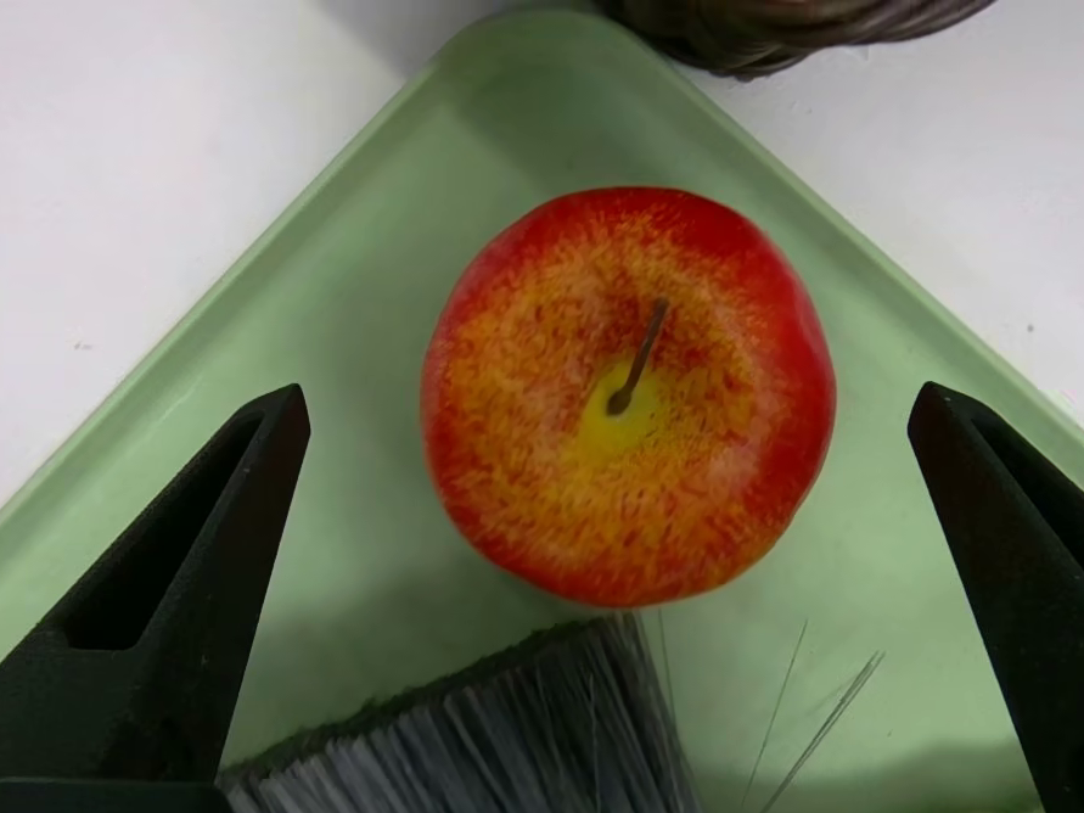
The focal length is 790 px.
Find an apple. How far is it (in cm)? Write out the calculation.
Position in the image: (632, 375)
Opposite edges: (534, 583), (723, 206)
Size in the image = sqrt((723 - 534)^2 + (583 - 206)^2) = 422 px
Actual size ≈ 7.4 cm
Distance from the camera = focal length * actual size / size in the image = 790 * 7.4 / 422 = 13.9 cm
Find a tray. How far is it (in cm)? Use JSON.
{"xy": [545, 111], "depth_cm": 20.3}
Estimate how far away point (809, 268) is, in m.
0.201
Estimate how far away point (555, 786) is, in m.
0.155
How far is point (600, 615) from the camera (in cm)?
19.4
